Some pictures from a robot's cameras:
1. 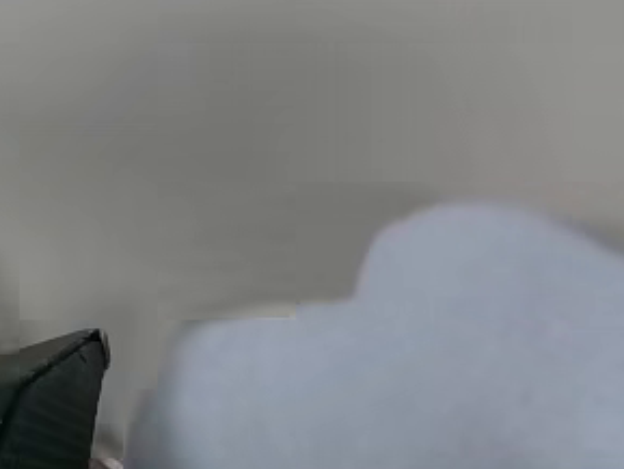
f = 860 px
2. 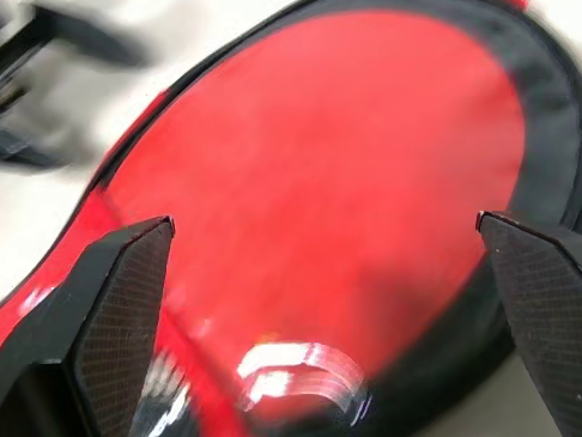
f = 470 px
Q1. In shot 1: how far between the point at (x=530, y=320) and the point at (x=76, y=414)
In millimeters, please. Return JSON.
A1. {"estimate_mm": 47}

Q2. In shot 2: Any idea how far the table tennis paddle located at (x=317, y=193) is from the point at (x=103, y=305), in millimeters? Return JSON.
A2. {"estimate_mm": 103}

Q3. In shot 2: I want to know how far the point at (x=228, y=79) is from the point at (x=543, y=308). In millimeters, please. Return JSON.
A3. {"estimate_mm": 169}

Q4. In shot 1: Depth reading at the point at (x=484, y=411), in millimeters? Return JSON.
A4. {"estimate_mm": 77}

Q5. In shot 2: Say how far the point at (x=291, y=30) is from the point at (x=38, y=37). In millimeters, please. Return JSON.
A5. {"estimate_mm": 151}

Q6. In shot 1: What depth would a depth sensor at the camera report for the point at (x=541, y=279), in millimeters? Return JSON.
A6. {"estimate_mm": 84}

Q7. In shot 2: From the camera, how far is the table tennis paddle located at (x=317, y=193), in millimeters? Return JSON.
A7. {"estimate_mm": 161}

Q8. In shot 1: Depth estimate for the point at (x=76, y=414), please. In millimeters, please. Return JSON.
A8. {"estimate_mm": 89}

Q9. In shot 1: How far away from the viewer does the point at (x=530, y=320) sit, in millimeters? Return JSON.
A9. {"estimate_mm": 81}

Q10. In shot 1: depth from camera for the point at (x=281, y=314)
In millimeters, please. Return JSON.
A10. {"estimate_mm": 92}

